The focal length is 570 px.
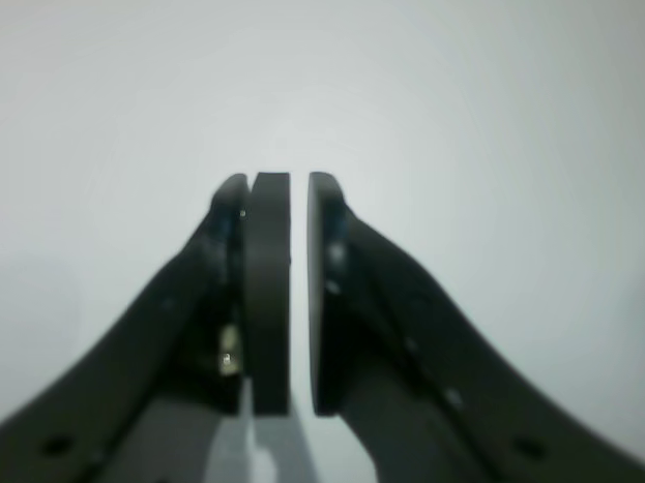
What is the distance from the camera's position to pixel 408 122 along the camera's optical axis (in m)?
0.223

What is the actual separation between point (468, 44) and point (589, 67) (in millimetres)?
52

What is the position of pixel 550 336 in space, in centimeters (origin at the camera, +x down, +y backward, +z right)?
(3.7, -21.6, 8.7)

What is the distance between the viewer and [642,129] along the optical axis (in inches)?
9.20

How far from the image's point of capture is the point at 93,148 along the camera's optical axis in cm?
21.1

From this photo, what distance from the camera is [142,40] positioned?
0.713 ft

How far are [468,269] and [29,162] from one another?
16.8 centimetres

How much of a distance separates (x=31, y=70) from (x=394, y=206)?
0.477 ft

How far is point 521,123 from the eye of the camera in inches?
8.97

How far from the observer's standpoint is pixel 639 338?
0.222 m

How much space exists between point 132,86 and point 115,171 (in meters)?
0.033

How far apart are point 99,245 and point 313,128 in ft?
0.295

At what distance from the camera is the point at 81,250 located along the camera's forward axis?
0.671 ft

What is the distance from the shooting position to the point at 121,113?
21.3 centimetres

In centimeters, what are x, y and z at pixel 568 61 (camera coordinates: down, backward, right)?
(-7.4, -23.3, 10.1)

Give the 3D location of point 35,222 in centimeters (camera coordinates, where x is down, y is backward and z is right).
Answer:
(-0.7, -20.6, -10.4)

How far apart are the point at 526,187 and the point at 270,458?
0.460ft

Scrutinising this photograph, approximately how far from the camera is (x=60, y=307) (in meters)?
0.199
